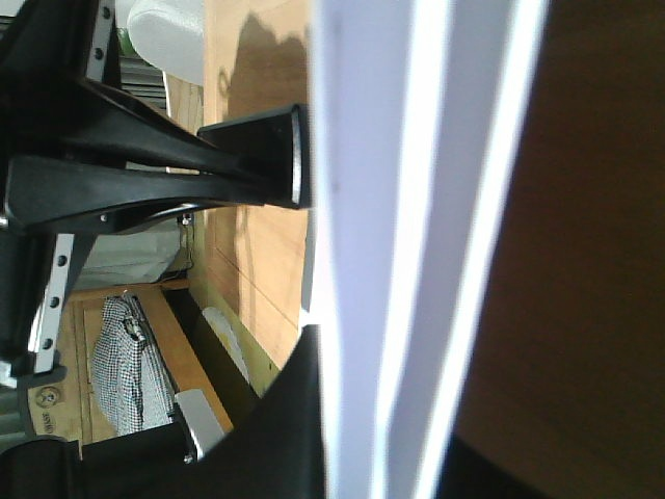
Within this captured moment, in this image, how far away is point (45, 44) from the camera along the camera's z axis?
0.503 feet

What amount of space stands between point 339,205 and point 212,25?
396 mm

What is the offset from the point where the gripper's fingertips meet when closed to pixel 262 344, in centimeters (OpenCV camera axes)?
(-4.9, 4.7, 23.8)

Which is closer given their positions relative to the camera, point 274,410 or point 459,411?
point 274,410

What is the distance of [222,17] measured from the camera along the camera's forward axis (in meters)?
0.394

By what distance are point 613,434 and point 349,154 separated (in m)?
0.107

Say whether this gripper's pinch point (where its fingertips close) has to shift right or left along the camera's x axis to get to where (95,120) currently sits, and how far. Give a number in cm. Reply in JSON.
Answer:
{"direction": "left", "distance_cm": 6.9}

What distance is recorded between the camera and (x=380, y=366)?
97mm

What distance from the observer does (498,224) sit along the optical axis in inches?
6.18

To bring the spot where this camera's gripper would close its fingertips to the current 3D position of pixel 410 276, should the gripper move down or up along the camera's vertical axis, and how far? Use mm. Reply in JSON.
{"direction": "up", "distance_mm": 24}

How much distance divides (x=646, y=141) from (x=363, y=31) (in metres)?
0.082

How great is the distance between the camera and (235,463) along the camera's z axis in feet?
0.215

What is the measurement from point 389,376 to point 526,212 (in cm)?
8.0

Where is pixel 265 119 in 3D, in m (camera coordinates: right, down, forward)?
(-0.023, -0.040, 0.177)

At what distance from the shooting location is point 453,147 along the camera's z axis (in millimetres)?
78

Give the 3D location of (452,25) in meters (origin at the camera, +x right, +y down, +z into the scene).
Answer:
(0.017, -0.029, 0.072)

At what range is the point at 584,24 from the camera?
5.08 inches

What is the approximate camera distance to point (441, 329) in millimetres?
89

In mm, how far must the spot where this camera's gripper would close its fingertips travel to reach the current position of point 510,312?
66

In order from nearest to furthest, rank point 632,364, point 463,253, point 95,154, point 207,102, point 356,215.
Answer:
1. point 356,215
2. point 463,253
3. point 632,364
4. point 95,154
5. point 207,102

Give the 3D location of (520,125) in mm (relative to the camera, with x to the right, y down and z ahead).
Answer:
(51, -30, 142)

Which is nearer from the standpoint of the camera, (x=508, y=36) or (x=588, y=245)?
(x=508, y=36)

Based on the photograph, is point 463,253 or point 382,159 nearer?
point 382,159

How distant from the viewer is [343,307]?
0.251ft

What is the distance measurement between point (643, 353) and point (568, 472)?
0.043 m

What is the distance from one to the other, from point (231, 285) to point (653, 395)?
0.331 m

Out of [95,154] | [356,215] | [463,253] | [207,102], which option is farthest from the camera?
[207,102]
